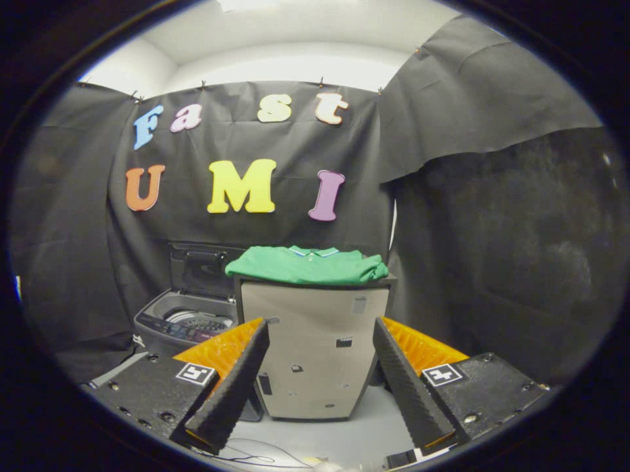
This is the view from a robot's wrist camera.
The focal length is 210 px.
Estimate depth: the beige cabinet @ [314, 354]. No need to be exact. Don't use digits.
Twenty inches
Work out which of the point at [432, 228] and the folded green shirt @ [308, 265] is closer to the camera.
The folded green shirt @ [308, 265]
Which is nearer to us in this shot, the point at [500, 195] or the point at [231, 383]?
The point at [231, 383]
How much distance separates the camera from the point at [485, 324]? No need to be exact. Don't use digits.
Seventeen inches
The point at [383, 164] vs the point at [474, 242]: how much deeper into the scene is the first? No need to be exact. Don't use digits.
Twenty inches
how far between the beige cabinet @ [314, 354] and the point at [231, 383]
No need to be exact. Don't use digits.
Twenty-one inches
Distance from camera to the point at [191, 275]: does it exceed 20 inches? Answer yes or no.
Yes
